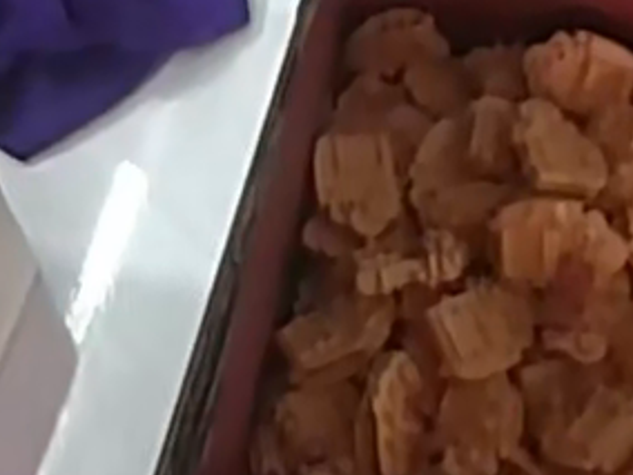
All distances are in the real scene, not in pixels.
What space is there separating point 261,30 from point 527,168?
660mm

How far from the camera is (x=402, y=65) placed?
1.240 meters

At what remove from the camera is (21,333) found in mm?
402

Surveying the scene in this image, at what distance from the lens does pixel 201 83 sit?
1.425ft

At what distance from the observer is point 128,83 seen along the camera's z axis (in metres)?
0.436

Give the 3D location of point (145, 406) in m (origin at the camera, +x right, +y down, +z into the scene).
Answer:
(-0.047, 0.046, 0.389)

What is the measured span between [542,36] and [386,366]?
1.148ft

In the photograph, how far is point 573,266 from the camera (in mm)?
1028

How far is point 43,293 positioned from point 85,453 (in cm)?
5.1

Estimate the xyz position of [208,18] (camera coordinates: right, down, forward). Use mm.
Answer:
(-34, -69, 439)

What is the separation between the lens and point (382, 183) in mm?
1133

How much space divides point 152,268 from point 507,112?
0.739 m

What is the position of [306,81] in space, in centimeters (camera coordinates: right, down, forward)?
(-0.8, -12.9, 114.1)

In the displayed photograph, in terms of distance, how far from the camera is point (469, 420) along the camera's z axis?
1018 millimetres

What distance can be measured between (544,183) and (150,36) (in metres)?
0.670

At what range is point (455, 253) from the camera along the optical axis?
3.541 feet

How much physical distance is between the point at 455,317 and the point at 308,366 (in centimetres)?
11.7

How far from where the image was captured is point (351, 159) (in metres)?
1.135
